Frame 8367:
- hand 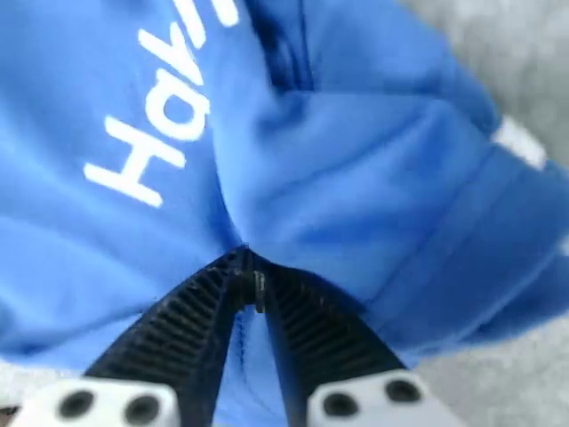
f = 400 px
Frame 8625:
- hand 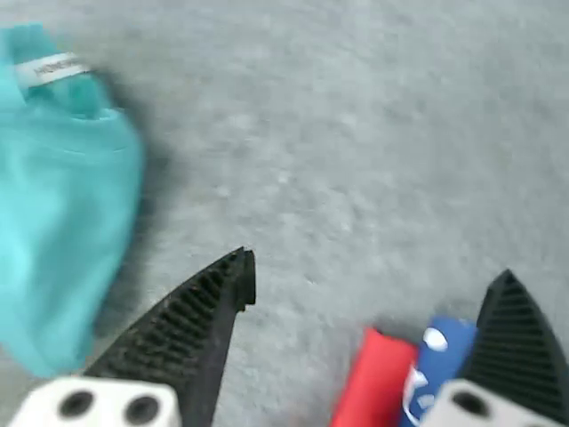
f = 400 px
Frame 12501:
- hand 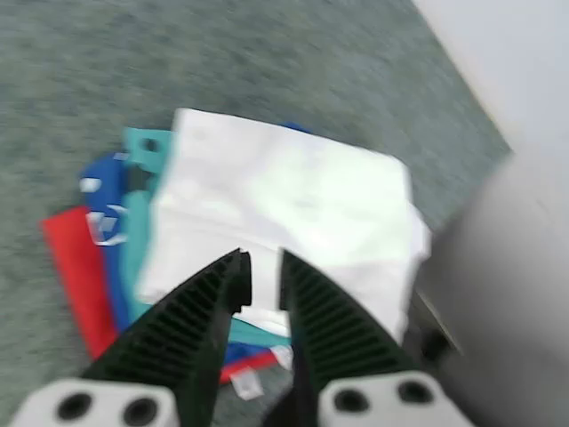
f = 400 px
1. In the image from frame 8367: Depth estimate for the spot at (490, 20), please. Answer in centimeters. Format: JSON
{"estimate_cm": 8.2}
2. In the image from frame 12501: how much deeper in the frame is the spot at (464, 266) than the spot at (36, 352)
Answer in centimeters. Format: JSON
{"estimate_cm": 46.2}
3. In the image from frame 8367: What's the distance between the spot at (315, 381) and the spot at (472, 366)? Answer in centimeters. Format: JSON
{"estimate_cm": 9.5}
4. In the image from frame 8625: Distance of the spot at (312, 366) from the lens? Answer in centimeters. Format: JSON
{"estimate_cm": 25.4}
